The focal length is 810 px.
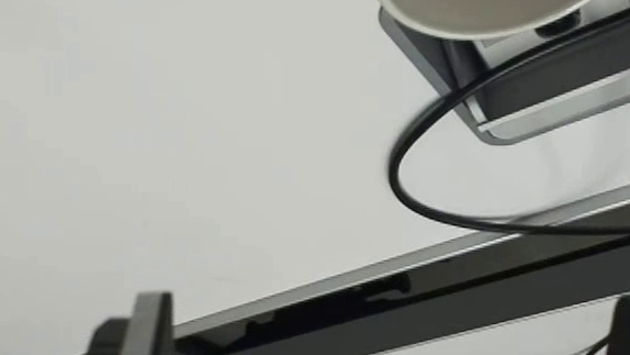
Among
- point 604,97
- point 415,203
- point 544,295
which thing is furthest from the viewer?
point 544,295

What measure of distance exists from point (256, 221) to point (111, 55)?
0.646 feet

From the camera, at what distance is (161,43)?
0.417 meters

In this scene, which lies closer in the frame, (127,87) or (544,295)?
(127,87)

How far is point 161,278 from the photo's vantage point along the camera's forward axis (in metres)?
0.653

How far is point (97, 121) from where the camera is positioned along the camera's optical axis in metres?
0.468

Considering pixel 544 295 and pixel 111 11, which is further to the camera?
pixel 544 295

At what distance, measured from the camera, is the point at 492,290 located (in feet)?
2.504

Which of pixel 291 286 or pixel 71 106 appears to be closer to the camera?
pixel 71 106

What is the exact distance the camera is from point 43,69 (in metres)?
0.428

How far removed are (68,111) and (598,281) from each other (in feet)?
1.579

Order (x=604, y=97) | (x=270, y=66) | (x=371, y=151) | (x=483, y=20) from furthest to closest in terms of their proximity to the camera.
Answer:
1. (x=371, y=151)
2. (x=604, y=97)
3. (x=270, y=66)
4. (x=483, y=20)

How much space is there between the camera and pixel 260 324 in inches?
33.42

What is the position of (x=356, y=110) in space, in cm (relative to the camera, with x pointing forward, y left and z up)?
(47.7, -2.3, 3.9)

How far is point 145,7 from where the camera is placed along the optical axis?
0.395m

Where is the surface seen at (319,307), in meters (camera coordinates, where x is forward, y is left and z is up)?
(0.829, -0.004, -0.134)

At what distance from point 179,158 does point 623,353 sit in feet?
1.241

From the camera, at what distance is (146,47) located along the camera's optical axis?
419mm

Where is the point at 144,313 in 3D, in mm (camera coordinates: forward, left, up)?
(141, 31, -24)

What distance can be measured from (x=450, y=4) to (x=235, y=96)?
201 millimetres

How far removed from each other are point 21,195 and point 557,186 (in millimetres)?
362

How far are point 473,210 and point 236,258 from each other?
7.24 inches

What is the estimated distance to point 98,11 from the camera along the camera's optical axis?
39.5 centimetres
